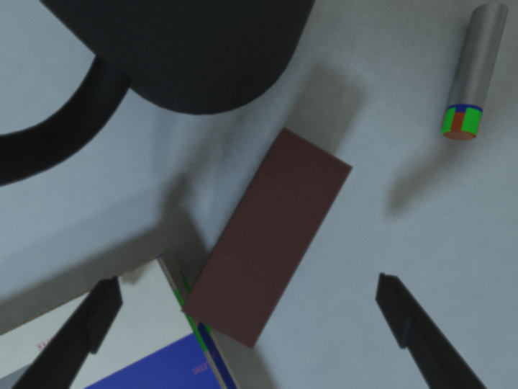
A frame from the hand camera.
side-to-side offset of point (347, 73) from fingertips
right by 0.034 m
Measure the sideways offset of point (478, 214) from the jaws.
right by 0.082 m
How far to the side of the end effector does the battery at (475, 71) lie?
right by 0.074 m
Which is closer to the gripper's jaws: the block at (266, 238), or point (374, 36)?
the block at (266, 238)
